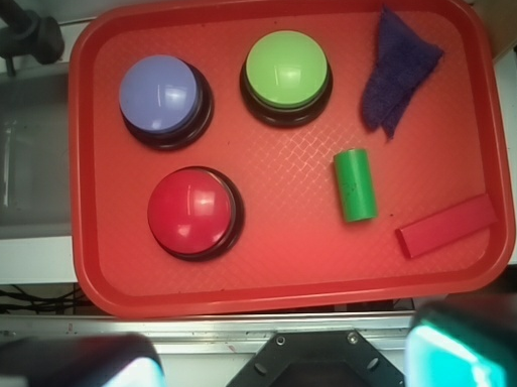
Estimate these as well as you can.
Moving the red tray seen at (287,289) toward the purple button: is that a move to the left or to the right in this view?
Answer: Left.
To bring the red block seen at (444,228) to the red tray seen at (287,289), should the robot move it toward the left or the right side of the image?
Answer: Left.
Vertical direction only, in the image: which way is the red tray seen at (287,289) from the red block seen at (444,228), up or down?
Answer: Down.
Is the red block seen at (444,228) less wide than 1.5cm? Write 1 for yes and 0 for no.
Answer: 0
